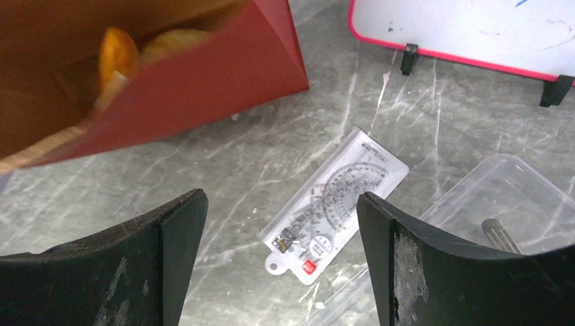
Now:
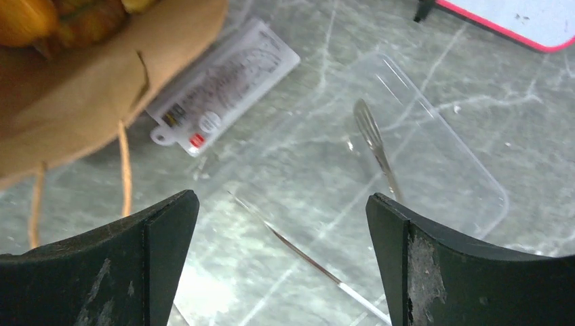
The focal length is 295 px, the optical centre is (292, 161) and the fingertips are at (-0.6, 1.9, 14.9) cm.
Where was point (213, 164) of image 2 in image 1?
[327, 292]
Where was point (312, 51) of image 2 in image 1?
[420, 157]
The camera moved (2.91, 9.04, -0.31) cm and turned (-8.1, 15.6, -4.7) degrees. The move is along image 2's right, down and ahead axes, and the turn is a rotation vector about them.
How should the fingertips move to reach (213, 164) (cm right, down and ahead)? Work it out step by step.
Match in image 1: (327, 292)
Lens distortion: small
With the camera's turn undone = (327, 292) rotated by (8.1, -15.6, 4.7) degrees = (238, 245)
Parallax in y = 245 − 164 = 81 px
Pixels from centre = 245 − 161 = 84 px
Depth = (focal length × move down − pixels from centre × move ahead) ÷ parallax = (295 × 9.04 − 84 × (-0.31)) ÷ 81 = (2666.8 − (-26.04)) ÷ 81 = 2692.84 ÷ 81 = 33.2 cm
Right of the camera = (x − centre x) × depth ÷ focal length = (213 − 292) × 33.2 ÷ 295 = -8.9 cm
Down from the camera = (y − centre y) × depth ÷ focal length = (164 − 161) × 33.2 ÷ 295 = 0.3 cm
From the fingertips = (right, down, depth) − fingertips = (-8.9, 0.3, 33.2) − (-0.6, 1.9, 14.9) = (-8.3, -1.6, 18.3) cm
If I closed now, would that point be between the fingertips? no
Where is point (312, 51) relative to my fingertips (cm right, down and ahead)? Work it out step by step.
Match in image 1: (420, 157)
Lens distortion: small
With the camera's turn undone = (420, 157) rotated by (8.1, -15.6, 4.7) degrees = (335, 123)
Parallax in y = 123 − 51 = 72 px
Pixels from centre = 123 − 161 = -38 px
Depth = (focal length × move down − pixels from centre × move ahead) ÷ parallax = (295 × 9.04 − (-38) × (-0.31)) ÷ 72 = (2666.8 − 11.78) ÷ 72 = 2655.02 ÷ 72 = 36.9 cm
Right of the camera = (x − centre x) × depth ÷ focal length = (312 − 292) × 36.9 ÷ 295 = 2.5 cm
Down from the camera = (y − centre y) × depth ÷ focal length = (51 − 161) × 36.9 ÷ 295 = -13.8 cm
From the fingertips = (right, down, depth) − fingertips = (2.5, -13.8, 36.9) − (-0.6, 1.9, 14.9) = (3.1, -15.7, 22.0) cm
If I closed now, would that point be between the fingertips? no
